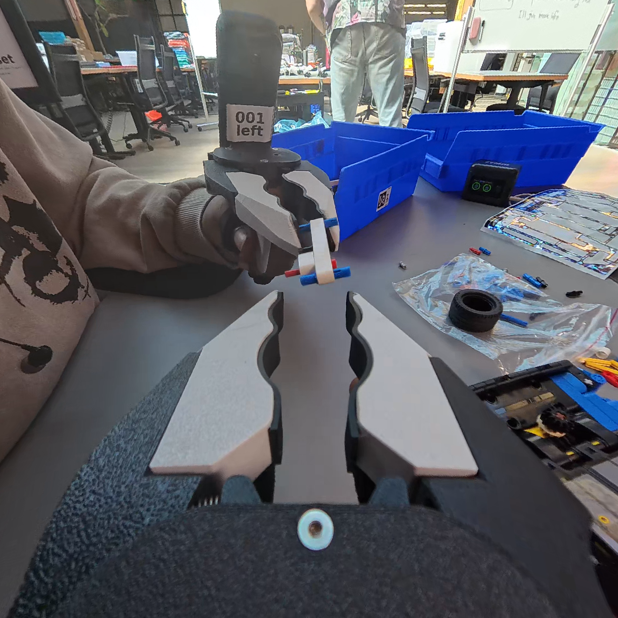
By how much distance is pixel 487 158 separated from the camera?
0.538m

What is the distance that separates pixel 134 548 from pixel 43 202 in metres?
0.380

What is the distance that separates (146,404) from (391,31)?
2374 millimetres

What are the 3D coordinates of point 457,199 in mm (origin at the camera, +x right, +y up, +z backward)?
(274, 198, -546)

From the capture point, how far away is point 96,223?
0.331 m

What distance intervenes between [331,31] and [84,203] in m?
2.251

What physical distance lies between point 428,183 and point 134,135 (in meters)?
4.654

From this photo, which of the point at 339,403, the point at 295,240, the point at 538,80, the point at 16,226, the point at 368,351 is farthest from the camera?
the point at 538,80

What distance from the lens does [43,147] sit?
1.012 ft

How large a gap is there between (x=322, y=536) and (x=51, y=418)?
26.0cm

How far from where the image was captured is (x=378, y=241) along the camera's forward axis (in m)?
0.427

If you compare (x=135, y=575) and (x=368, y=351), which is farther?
(x=368, y=351)

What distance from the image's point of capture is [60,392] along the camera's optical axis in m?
0.239

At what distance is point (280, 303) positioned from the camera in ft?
0.407

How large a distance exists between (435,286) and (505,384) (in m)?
0.173

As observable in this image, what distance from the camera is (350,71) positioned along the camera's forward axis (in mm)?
1924

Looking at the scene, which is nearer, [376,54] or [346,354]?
[346,354]

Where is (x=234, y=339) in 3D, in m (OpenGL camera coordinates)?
(-0.024, -0.011, -0.100)

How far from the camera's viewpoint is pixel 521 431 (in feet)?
0.495

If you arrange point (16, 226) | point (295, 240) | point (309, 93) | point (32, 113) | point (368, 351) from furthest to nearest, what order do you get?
point (309, 93)
point (32, 113)
point (16, 226)
point (295, 240)
point (368, 351)

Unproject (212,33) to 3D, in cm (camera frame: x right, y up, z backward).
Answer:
(-114.7, 329.2, -377.0)

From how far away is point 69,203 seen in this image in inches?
12.78
